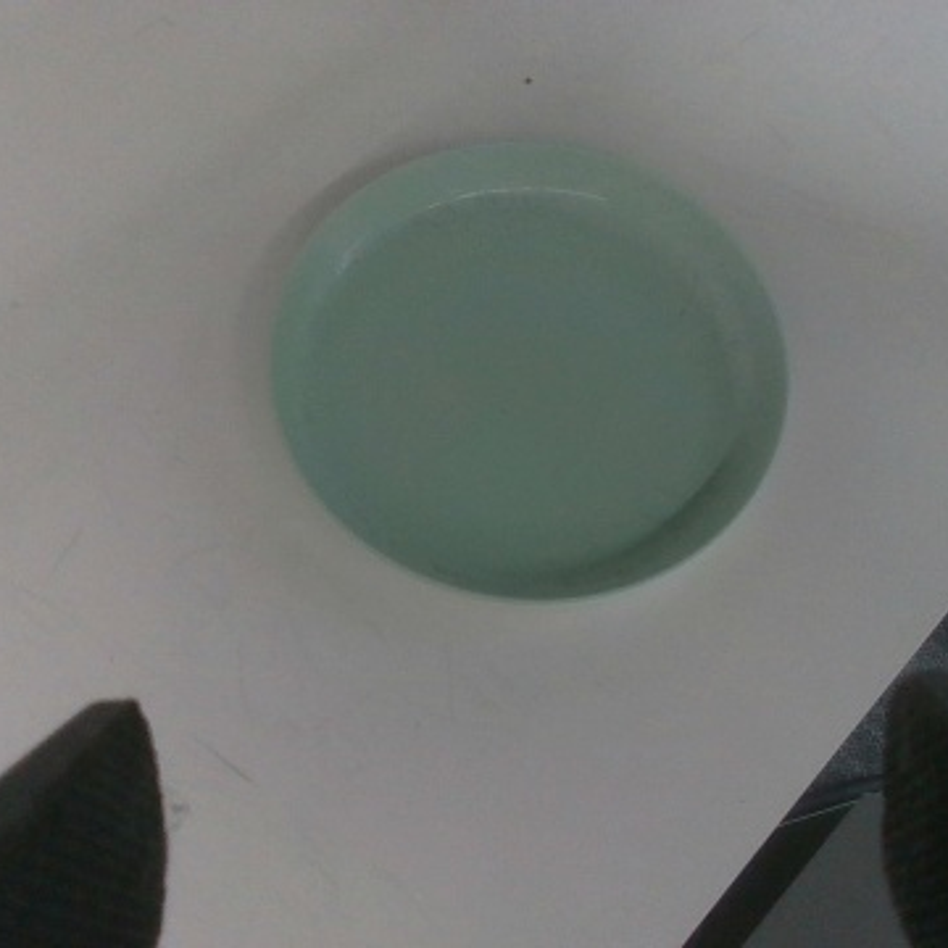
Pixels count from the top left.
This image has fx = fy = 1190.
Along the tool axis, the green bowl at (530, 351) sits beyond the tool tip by 33.2 centimeters.
